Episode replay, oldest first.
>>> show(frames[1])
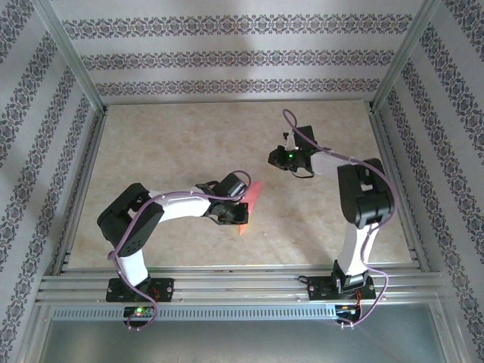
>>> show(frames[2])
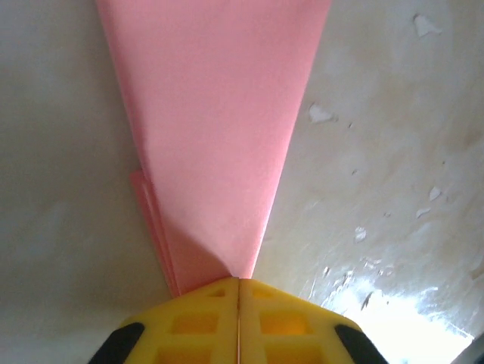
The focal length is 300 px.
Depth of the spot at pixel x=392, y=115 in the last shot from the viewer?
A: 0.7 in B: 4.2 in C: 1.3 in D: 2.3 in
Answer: B
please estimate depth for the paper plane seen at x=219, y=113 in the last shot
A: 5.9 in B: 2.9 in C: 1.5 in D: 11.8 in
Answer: B
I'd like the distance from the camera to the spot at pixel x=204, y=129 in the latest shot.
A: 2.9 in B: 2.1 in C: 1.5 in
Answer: A
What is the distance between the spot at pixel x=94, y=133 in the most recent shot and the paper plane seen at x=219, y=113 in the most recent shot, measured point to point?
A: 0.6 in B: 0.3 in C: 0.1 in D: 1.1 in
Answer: D
